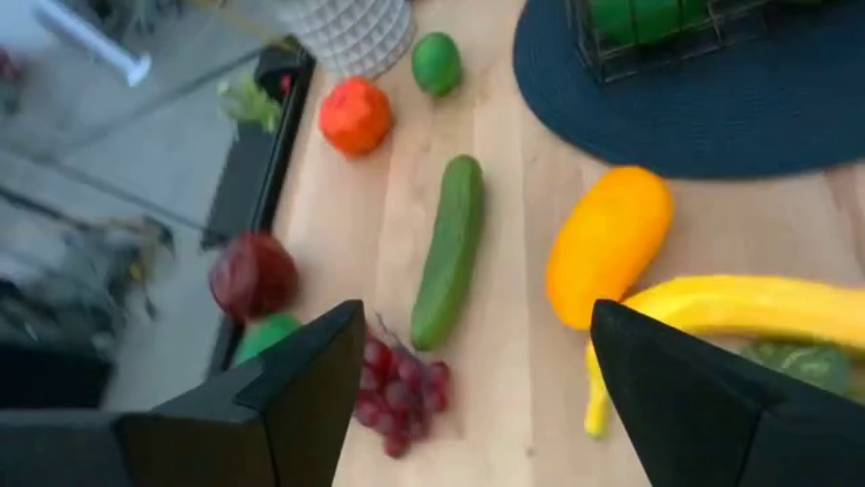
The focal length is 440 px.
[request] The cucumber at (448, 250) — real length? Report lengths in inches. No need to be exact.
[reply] About 6 in
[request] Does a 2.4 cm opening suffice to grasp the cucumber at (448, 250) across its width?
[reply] Nope
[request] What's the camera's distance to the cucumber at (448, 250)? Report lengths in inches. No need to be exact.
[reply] About 13 in
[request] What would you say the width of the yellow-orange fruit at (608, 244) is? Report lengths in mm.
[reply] About 54 mm
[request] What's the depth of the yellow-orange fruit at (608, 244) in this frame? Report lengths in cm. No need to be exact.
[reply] About 26 cm
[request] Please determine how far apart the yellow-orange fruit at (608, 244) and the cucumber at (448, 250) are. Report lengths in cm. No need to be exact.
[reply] About 12 cm
